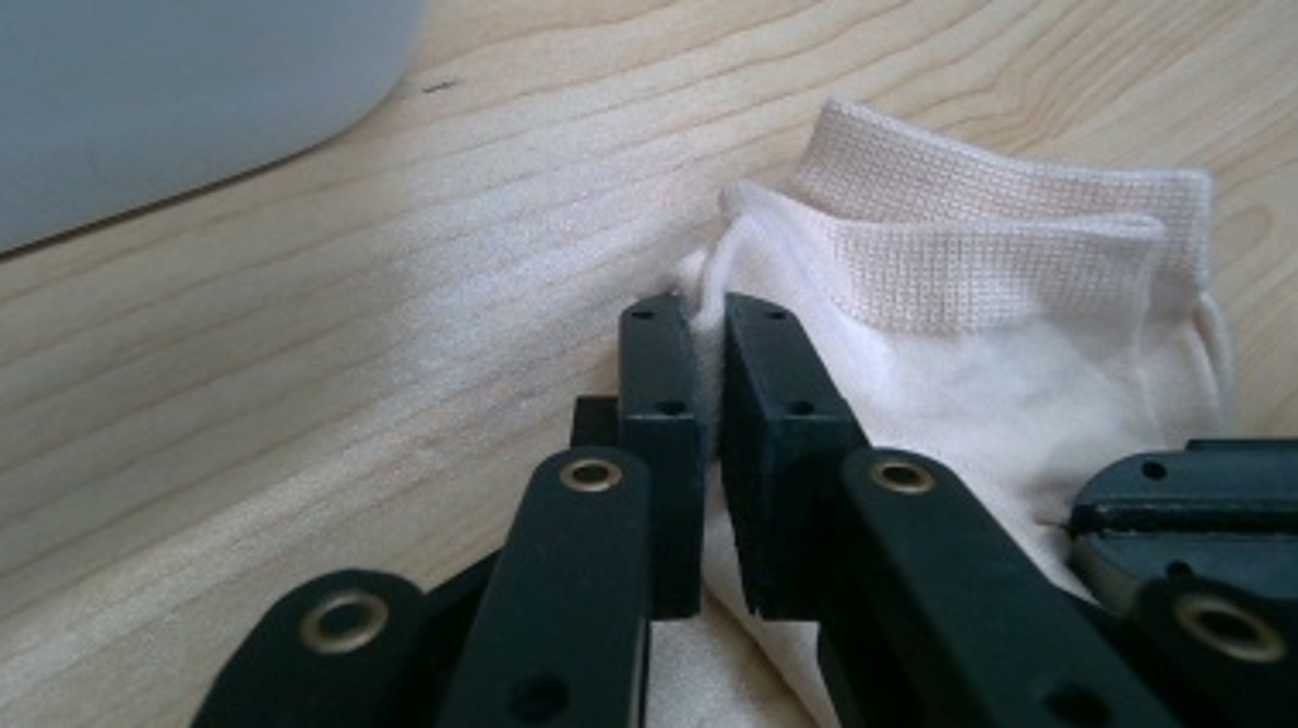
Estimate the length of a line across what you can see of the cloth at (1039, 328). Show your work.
Physical size ≈ 8.0 cm
Edges: (790, 191), (1221, 428)
Size in pixels = √((1221 − 790)² + (428 − 191)²) = 492 px
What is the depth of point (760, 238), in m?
0.101
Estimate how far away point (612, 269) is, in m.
0.126
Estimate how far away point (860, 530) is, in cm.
6.2
